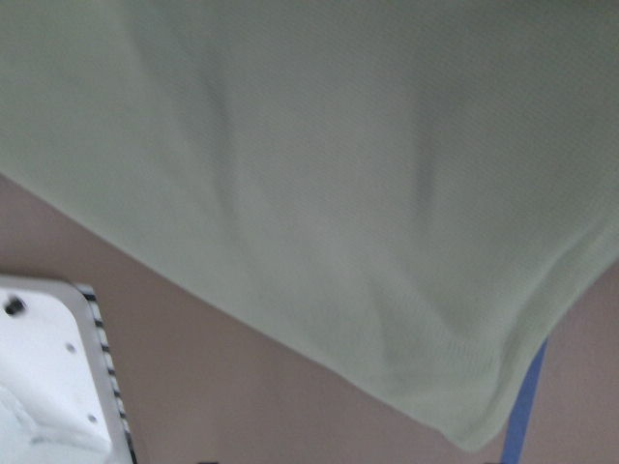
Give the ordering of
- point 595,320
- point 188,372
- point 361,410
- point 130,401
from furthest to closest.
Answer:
point 130,401 → point 188,372 → point 361,410 → point 595,320

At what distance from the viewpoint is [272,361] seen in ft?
0.887

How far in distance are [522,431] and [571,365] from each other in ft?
0.165

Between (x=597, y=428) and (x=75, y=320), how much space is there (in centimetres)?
31.0

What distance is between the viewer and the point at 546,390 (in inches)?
8.84

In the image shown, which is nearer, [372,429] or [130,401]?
[372,429]

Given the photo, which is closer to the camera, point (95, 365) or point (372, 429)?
point (372, 429)

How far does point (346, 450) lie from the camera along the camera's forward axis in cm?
28.4

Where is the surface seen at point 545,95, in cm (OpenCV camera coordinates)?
(8.9, -5.2, 17.1)

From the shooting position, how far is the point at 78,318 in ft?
0.959

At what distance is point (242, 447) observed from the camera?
31.1 centimetres

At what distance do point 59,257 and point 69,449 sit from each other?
18.8 cm

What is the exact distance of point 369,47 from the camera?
0.179 meters

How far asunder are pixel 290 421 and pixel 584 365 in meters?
0.172

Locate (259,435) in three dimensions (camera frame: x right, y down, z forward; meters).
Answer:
(-0.034, 0.138, 0.300)

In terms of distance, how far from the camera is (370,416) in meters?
0.266

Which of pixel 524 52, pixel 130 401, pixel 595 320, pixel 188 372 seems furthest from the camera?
pixel 130 401

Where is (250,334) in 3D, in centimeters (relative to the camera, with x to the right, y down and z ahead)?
(-3.6, 6.2, 26.7)

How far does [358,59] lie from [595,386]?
192mm

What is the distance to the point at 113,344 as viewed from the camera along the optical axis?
30.3 centimetres

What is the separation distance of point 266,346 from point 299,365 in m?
0.023

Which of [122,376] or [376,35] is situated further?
[122,376]

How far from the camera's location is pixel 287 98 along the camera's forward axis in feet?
0.632
